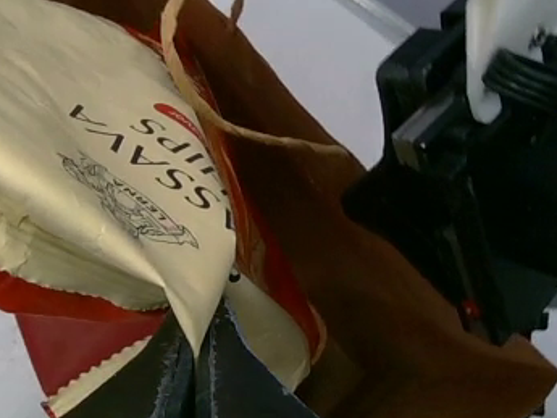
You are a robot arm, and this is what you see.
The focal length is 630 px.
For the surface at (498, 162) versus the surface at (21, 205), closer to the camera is the surface at (21, 205).
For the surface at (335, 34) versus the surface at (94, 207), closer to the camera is the surface at (94, 207).
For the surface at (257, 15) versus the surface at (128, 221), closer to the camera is the surface at (128, 221).
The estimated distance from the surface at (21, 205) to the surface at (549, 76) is 13 cm.
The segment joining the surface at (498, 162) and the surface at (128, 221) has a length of 10 cm.
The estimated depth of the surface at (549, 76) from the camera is 16 cm.
